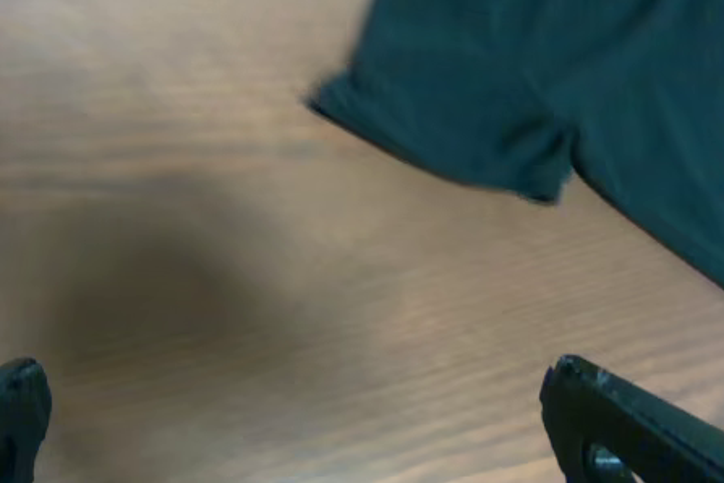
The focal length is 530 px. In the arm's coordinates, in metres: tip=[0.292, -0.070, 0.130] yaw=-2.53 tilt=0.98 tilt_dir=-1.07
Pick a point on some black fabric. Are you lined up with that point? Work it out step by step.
Black fabric: at (588, 38)
Going straight down, the gripper lands at: (238, 447)
Offset right in the image ≈ 0.227 m
Offset up in the image ≈ 0.267 m
Image right, in the arm's axes = (cos(yaw), sin(yaw)) = (cos(-2.53), sin(-2.53)) = (-0.819, -0.574)
Image up, in the arm's axes = (-sin(yaw), cos(yaw)) = (0.574, -0.819)
Move = offset right * image right + offset up * image up = 0.227 * (-0.819, -0.574) + 0.267 * (0.574, -0.819) = (-0.033, -0.349) m
New position = tip + move = (0.292, -0.070) + (-0.033, -0.349) = (0.259, -0.419) m
Distance to move = sqrt((-0.033)^2 + (-0.349)^2) = 0.351 m
Lined up (within 0.02 m)? 0.351 >= 0.02, so no
